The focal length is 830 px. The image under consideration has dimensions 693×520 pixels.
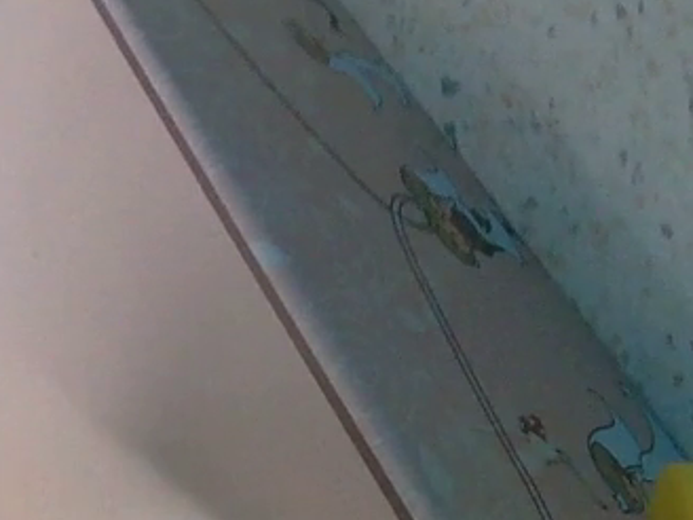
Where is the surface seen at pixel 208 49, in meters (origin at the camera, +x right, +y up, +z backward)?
(-0.020, 0.031, -0.118)

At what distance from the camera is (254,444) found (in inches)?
3.77

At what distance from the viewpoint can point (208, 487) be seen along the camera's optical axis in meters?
0.099

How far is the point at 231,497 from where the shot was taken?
0.319ft

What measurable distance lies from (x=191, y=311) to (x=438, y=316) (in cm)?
3.5

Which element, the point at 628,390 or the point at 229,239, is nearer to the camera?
the point at 229,239

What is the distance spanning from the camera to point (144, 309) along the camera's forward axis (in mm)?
104

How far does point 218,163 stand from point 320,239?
0.016 m

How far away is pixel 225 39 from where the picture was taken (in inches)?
4.93

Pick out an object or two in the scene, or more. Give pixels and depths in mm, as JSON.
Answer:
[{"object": "lid", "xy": [36, 320], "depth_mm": 113}]

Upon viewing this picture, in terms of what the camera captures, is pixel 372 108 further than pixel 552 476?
Yes

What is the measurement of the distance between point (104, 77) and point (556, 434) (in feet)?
0.259

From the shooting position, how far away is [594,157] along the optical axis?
15.8 centimetres

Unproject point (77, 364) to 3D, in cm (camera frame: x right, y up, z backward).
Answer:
(-3.6, -1.4, -10.9)

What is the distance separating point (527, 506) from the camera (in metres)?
0.100

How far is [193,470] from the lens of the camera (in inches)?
3.94

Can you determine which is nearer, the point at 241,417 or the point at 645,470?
the point at 241,417

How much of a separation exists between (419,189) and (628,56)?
0.048 metres
